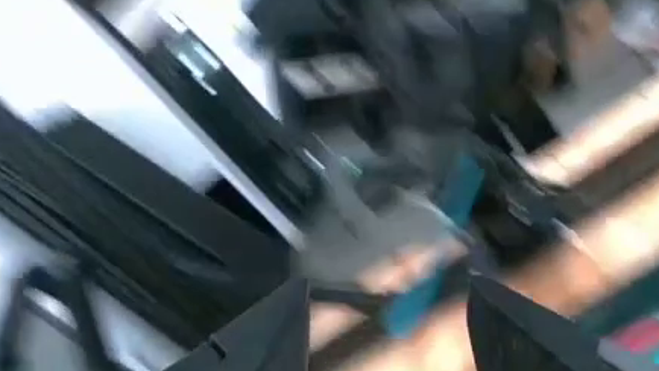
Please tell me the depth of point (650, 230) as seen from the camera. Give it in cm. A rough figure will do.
47 cm, roughly.
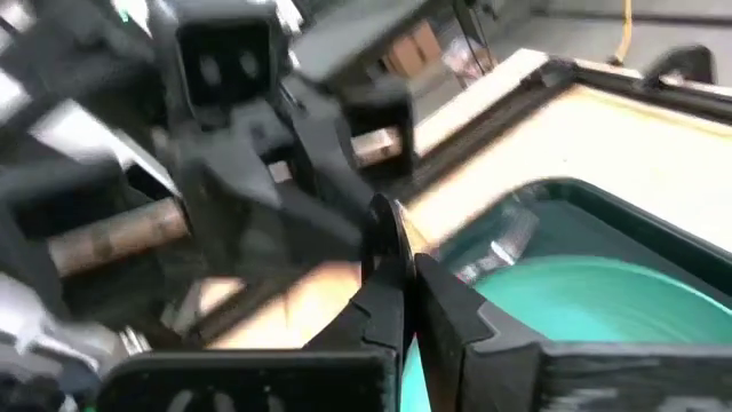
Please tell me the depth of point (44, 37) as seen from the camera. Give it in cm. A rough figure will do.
19 cm, roughly.
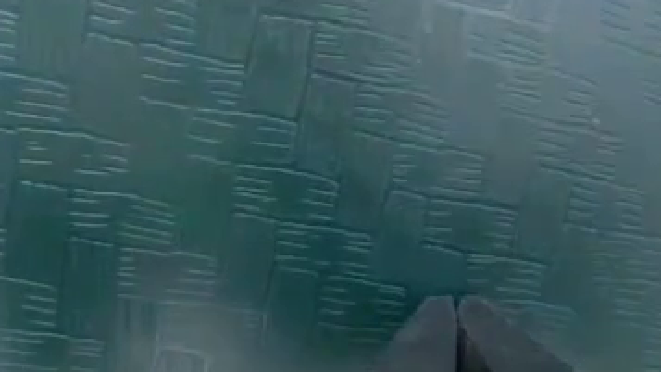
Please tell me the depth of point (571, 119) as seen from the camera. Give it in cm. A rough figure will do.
10 cm, roughly.
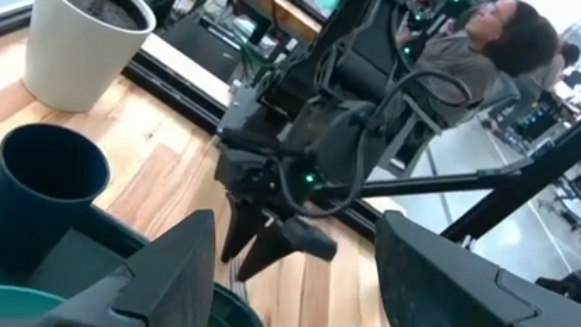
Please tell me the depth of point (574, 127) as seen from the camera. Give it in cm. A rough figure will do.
65 cm, roughly.
